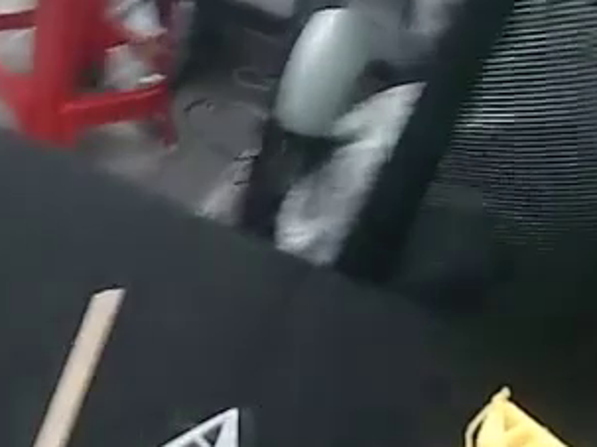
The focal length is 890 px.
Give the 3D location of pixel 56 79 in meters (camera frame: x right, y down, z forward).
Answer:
(-0.418, -0.247, 1.562)

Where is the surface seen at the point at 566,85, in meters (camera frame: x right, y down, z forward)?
(0.151, -0.077, 0.508)

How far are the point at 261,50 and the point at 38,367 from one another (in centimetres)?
179.5

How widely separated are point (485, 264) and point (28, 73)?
1152 mm

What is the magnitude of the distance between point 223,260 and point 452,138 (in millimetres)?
177

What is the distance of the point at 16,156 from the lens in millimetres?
497

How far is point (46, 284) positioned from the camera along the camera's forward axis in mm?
431

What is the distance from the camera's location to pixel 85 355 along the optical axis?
1.330 feet

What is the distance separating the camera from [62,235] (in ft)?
1.51

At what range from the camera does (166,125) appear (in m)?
1.78

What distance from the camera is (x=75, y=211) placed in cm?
47.7

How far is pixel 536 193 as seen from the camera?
1.910 ft

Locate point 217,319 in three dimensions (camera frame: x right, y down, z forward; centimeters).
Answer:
(-4.1, 4.8, 44.6)

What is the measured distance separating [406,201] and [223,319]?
0.21 m

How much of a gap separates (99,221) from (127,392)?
11.4cm

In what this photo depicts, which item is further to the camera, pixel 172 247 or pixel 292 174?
pixel 292 174

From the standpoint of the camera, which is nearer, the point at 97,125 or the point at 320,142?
the point at 320,142

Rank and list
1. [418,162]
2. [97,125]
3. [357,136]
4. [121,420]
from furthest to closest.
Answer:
1. [97,125]
2. [357,136]
3. [418,162]
4. [121,420]

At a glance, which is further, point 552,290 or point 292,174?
point 292,174

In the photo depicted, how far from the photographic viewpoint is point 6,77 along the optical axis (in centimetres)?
158.5

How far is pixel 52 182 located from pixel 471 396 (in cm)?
25.2

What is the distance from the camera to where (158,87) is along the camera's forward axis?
5.650 ft

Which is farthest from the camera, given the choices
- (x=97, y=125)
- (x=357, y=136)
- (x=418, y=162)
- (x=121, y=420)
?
(x=97, y=125)
